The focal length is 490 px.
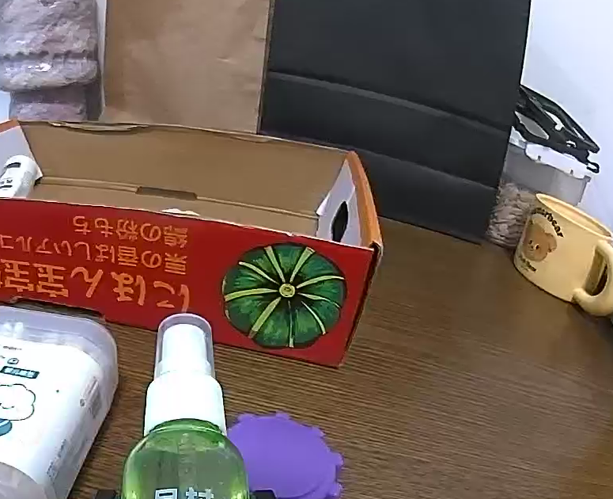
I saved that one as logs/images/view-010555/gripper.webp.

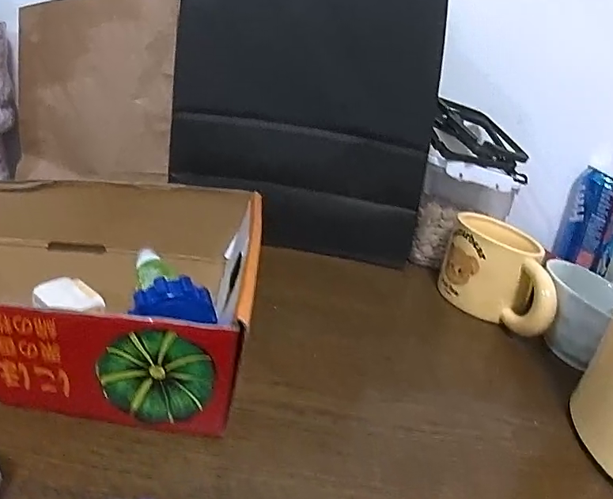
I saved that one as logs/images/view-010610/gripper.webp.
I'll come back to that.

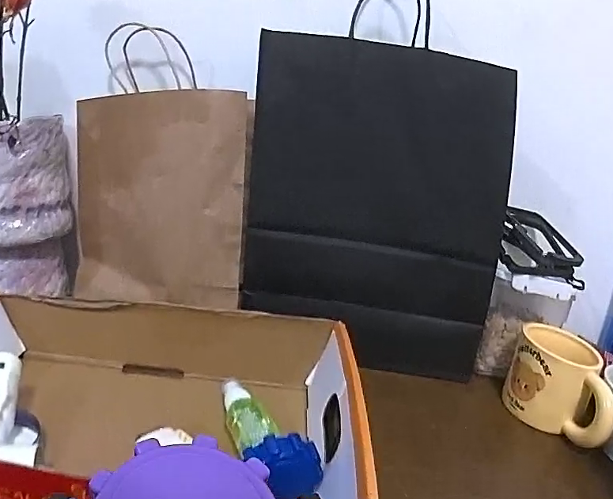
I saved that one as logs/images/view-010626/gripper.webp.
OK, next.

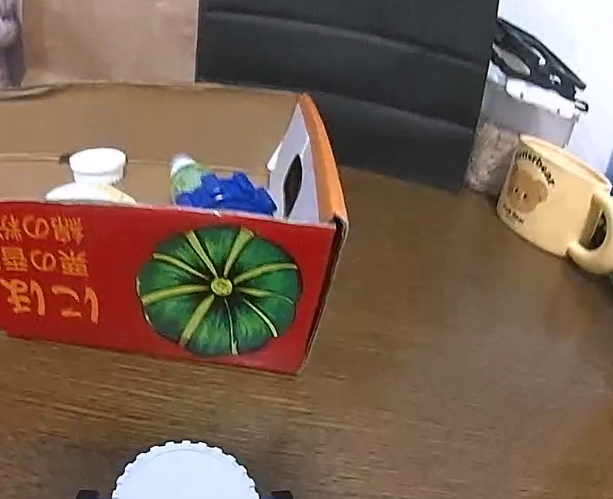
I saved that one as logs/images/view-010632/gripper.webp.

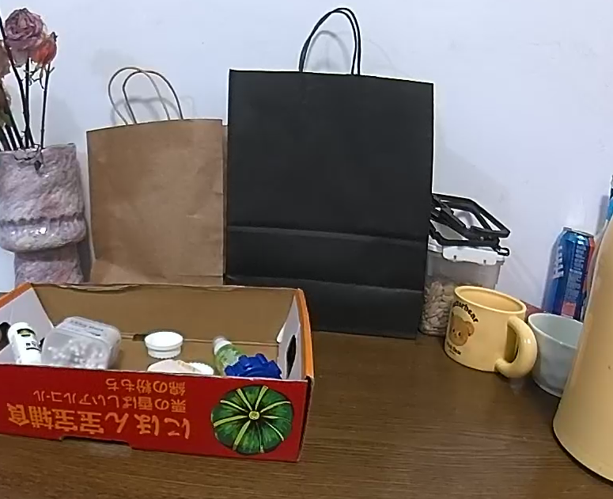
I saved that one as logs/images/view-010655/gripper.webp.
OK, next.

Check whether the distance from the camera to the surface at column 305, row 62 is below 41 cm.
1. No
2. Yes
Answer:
1
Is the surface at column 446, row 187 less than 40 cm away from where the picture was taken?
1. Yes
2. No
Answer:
2
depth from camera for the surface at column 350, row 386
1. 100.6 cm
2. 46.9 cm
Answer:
2
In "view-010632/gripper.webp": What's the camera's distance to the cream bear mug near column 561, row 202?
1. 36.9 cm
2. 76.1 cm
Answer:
1
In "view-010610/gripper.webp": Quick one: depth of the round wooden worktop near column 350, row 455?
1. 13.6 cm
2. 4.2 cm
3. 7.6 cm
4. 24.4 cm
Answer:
4
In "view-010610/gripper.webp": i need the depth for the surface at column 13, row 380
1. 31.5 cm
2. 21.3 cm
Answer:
2
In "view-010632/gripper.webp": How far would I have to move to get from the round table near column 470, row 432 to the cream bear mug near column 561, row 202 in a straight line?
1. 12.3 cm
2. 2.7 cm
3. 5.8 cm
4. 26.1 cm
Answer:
4
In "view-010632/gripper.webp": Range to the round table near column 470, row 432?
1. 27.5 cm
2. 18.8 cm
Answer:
2
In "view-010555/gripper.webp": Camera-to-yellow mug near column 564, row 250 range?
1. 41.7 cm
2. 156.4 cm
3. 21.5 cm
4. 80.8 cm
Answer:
1
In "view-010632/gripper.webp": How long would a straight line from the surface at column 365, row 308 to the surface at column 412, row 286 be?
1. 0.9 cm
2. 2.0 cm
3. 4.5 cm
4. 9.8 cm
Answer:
3
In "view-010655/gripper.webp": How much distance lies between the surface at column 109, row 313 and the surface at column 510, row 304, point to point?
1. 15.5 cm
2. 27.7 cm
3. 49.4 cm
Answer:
3
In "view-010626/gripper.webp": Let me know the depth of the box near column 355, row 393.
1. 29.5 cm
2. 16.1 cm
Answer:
1
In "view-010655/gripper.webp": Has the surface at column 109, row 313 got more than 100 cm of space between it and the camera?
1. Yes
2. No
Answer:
2
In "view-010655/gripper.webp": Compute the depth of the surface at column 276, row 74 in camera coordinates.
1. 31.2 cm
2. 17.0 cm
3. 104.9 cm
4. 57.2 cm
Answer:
4
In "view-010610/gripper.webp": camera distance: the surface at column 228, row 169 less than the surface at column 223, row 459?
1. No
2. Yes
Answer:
1
